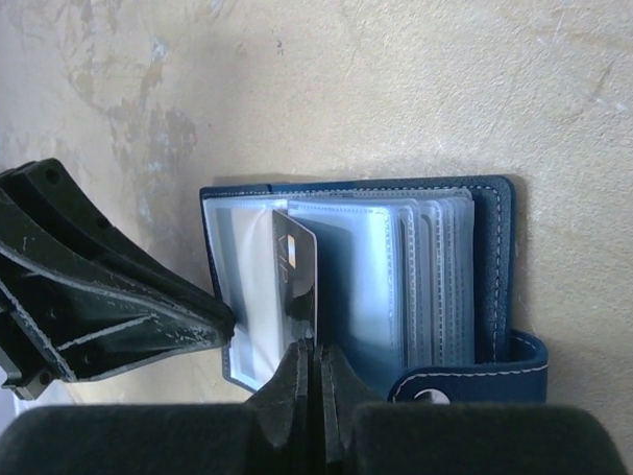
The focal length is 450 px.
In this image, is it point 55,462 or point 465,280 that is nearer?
point 55,462

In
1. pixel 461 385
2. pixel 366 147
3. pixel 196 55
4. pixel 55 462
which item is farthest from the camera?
pixel 196 55

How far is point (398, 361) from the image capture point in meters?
0.128

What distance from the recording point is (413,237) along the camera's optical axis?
12.2cm

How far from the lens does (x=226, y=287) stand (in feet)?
0.741

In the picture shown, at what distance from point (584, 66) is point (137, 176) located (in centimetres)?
27.4

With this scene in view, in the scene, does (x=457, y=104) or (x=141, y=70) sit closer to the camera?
(x=457, y=104)

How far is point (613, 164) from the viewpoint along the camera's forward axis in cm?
10.3

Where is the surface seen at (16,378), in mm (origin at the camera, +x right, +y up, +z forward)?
(-142, -66, 212)

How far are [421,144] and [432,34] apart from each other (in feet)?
0.104

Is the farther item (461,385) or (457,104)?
(457,104)

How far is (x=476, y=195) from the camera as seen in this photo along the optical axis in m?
0.125

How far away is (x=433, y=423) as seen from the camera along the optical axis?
3.4cm

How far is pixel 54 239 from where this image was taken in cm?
20.4

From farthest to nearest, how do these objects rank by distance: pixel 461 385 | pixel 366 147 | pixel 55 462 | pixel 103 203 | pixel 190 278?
pixel 103 203 > pixel 190 278 > pixel 366 147 > pixel 461 385 > pixel 55 462

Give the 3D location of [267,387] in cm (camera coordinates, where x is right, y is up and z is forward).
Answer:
(-1.1, -3.3, 9.8)

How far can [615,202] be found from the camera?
104 mm

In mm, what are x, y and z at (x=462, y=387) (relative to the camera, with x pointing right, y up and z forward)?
(36, -37, 110)

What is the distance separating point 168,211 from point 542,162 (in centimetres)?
22.2

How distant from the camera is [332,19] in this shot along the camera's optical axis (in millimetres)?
162

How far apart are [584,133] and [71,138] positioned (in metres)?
0.421

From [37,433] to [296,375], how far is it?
75 millimetres

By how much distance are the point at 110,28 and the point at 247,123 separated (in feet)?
0.582
